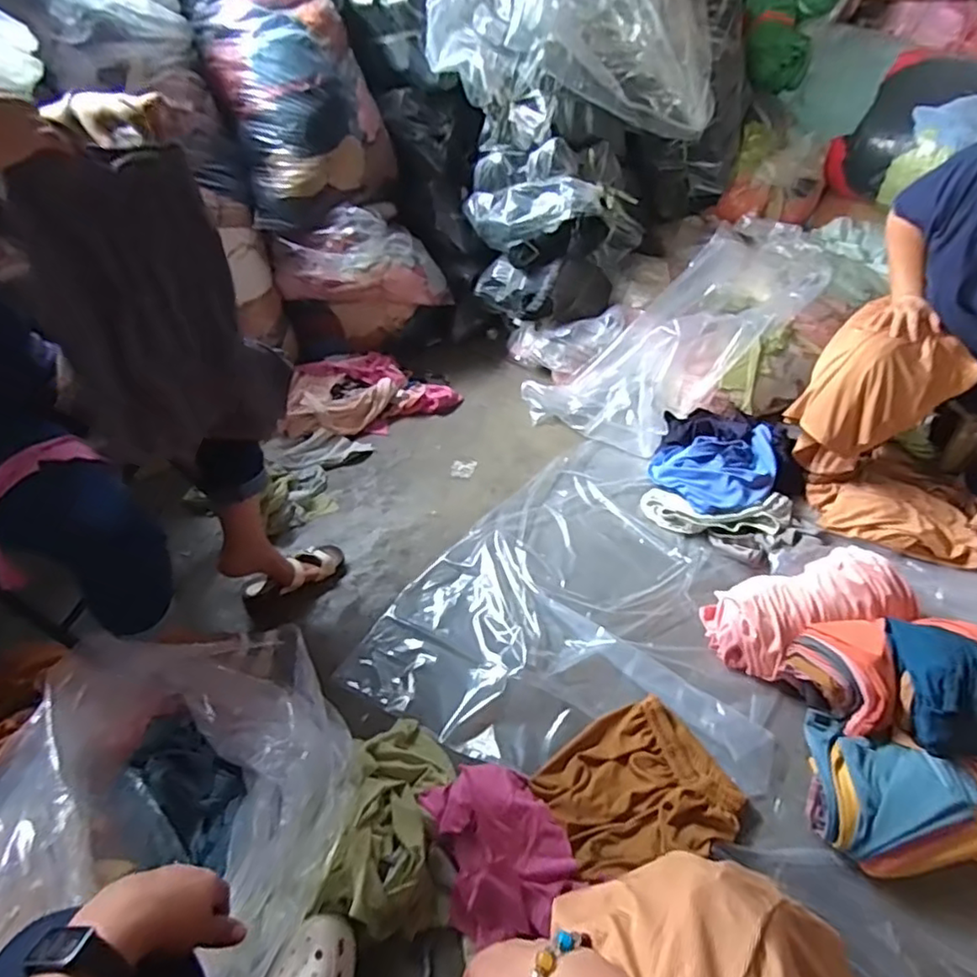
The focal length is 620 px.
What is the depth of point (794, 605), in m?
1.099
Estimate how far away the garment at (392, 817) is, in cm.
94.7
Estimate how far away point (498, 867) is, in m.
0.864
